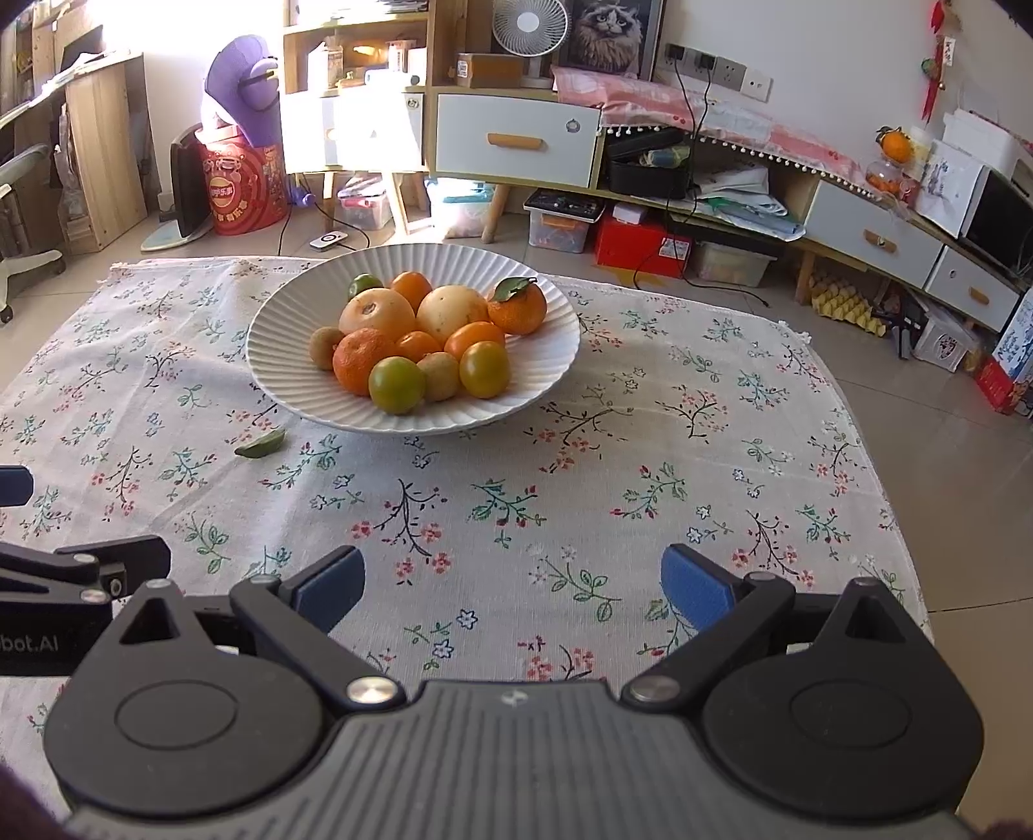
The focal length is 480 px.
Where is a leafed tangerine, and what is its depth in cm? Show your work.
Pixel: (518, 307)
Edges: (488, 306), (547, 306)
Size in pixels = 547 - 488 = 59 px
Physical size ≈ 3.7 cm
Distance from the camera = focal length · physical size / size in pixels = 480 · 3.7 / 59 = 30.1 cm
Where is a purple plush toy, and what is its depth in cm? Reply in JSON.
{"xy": [248, 90], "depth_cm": 84.2}
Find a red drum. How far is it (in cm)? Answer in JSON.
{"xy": [238, 188], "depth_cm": 105.9}
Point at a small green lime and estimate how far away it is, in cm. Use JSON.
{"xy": [364, 282], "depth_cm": 31.3}
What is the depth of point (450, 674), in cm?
18.5
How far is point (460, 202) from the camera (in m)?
1.095
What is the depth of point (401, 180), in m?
1.081
